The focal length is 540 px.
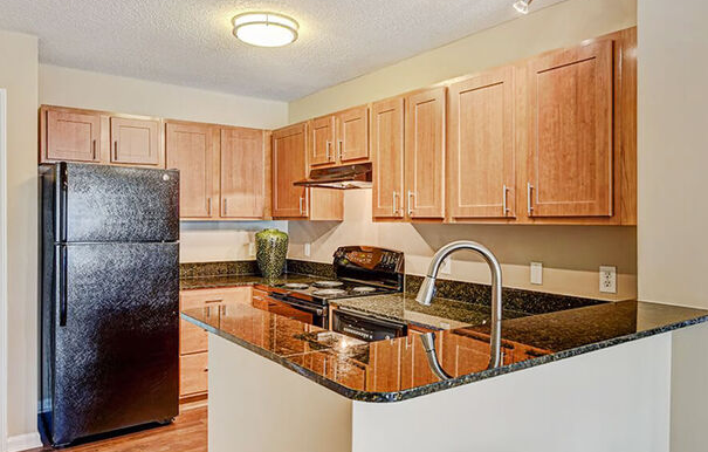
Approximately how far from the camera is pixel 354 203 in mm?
4180

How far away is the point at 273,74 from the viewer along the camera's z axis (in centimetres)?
397

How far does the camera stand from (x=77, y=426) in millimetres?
3197

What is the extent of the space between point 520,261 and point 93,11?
260cm

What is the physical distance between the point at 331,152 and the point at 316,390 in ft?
8.71

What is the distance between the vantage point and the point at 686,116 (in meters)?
1.81

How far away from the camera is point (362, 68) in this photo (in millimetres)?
3833

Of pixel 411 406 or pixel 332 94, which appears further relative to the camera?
pixel 332 94

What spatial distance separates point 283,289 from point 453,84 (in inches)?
72.8

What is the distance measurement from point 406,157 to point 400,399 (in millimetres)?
2242

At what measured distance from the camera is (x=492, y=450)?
1.32 m

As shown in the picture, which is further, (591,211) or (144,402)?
(144,402)

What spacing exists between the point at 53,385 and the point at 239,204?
184 centimetres

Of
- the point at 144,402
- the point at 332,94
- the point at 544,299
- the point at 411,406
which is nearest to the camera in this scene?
the point at 411,406

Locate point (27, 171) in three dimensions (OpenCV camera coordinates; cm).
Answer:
(-190, -32, 316)

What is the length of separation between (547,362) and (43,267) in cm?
323

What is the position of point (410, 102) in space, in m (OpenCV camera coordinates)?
(0.33, -0.72, 3.11)

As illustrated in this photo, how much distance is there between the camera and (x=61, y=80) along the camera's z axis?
384cm

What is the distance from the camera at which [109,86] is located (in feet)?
13.2

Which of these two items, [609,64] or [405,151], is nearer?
[609,64]

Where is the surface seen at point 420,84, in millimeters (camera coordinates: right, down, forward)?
(437, -923, 3507)

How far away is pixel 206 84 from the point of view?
430 centimetres

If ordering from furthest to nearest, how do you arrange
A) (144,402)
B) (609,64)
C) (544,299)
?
(144,402)
(544,299)
(609,64)
